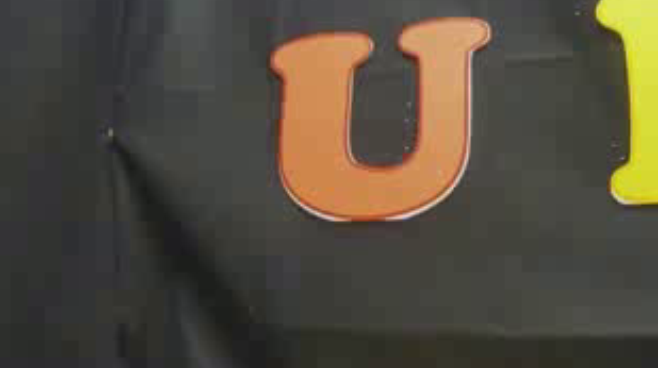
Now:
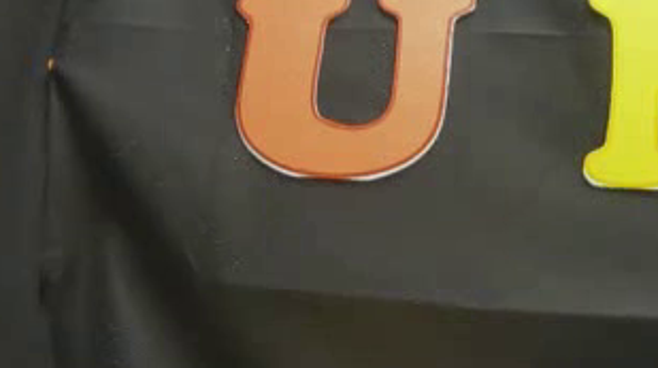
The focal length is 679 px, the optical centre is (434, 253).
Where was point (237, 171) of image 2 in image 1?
[284, 221]
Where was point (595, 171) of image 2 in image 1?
[623, 189]
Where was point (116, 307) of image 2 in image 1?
[189, 353]
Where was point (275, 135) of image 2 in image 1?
[315, 183]
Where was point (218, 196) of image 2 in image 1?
[268, 246]
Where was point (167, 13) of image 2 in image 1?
[207, 76]
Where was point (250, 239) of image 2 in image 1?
[302, 282]
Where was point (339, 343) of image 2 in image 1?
out of view
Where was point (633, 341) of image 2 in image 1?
out of view
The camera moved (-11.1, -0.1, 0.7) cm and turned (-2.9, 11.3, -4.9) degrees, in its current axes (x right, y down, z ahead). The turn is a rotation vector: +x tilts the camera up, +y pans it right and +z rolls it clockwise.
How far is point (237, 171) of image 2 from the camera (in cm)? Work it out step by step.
Same point in image 1: (284, 221)
Lens distortion: too large to triangulate
Estimated depth: about 79.6 cm
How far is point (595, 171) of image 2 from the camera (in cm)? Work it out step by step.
Same point in image 1: (623, 189)
Lens distortion: too large to triangulate
Estimated depth: about 75.1 cm
